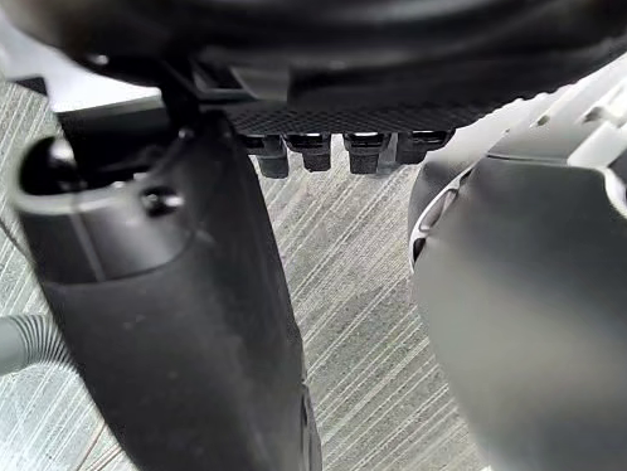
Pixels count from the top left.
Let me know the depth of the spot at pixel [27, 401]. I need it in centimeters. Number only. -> 99.3
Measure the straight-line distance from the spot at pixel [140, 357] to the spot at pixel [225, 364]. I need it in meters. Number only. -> 0.011
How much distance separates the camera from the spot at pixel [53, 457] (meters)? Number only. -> 1.016
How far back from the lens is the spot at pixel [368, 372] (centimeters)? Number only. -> 75.8
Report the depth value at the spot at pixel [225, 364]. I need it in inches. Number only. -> 2.2
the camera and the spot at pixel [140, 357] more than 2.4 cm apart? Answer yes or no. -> Yes.
